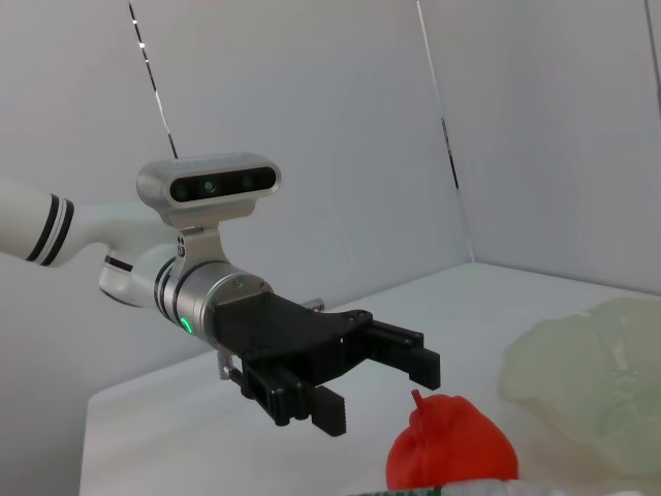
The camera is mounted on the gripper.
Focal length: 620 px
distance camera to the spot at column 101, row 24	81 cm.
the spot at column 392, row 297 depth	91 cm.
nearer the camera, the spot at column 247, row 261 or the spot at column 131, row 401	The spot at column 131, row 401.
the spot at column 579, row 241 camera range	77 cm.
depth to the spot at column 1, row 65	78 cm.
